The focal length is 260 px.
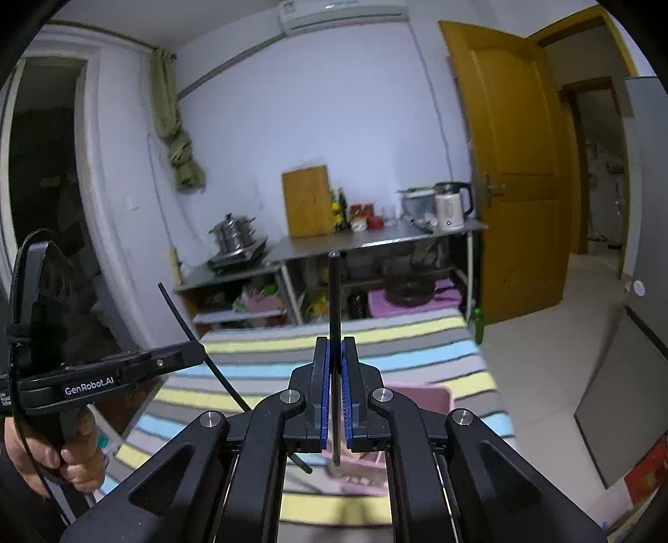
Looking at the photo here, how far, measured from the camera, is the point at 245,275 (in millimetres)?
1309

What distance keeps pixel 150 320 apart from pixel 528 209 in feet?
7.561

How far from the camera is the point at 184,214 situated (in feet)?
5.060

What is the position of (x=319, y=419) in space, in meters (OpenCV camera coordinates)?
(-0.004, 0.044, 0.072)

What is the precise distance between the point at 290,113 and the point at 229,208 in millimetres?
782

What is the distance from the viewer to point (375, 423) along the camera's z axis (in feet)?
0.229

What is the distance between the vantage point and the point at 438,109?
51.19 inches

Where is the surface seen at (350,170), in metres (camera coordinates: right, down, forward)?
(0.114, -0.692, 1.527)

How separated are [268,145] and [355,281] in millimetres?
1070

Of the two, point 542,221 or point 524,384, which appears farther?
point 542,221

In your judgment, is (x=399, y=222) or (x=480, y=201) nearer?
(x=480, y=201)

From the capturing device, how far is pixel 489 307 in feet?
4.674

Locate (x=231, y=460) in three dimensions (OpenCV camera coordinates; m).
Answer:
(-0.031, 0.056, 0.060)

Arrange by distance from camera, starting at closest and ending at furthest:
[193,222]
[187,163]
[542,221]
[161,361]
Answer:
[161,361]
[542,221]
[187,163]
[193,222]

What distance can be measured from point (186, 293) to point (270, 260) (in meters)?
0.654

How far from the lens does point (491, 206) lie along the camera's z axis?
1184 millimetres

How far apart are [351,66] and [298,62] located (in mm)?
353

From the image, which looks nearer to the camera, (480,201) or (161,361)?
(161,361)

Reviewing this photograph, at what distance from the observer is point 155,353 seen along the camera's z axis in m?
0.131

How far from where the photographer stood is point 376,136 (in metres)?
1.426

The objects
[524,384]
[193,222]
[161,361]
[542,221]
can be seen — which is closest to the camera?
[161,361]

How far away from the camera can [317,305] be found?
1691mm

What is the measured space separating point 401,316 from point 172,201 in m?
1.590
